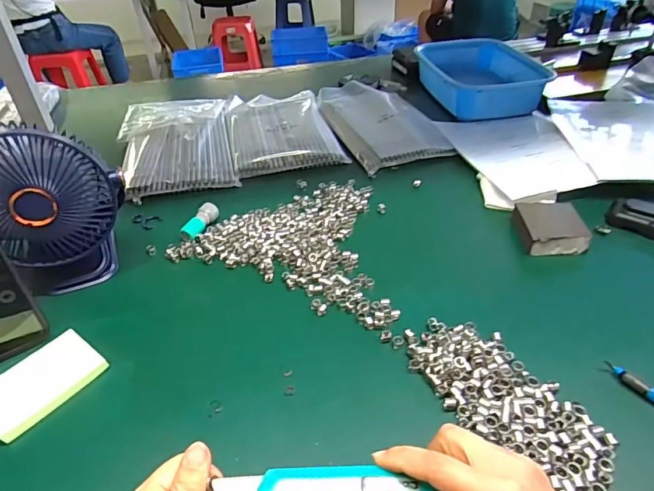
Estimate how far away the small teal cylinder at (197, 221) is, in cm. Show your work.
Edge pixels: (216, 205), (182, 239)
Actual size ≈ 6.2 cm
Size in pixels = √((216 - 182)² + (239 - 205)²) = 48 px
Focal length ≈ 450 px
Depth = focal length × actual size / size in pixels = 450 × 6.2 / 48 = 58.1 cm
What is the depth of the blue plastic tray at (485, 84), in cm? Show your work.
Edge pixels: (422, 85), (554, 71)
Actual size ≈ 27.4 cm
Size in pixels = √((554 - 422)² + (85 - 71)²) = 133 px
Depth = focal length × actual size / size in pixels = 450 × 27.4 / 133 = 92.7 cm
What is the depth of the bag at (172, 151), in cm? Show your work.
Edge pixels: (116, 140), (228, 140)
Actual size ≈ 19.7 cm
Size in pixels = 228 - 116 = 112 px
Depth = focal length × actual size / size in pixels = 450 × 19.7 / 112 = 79.2 cm
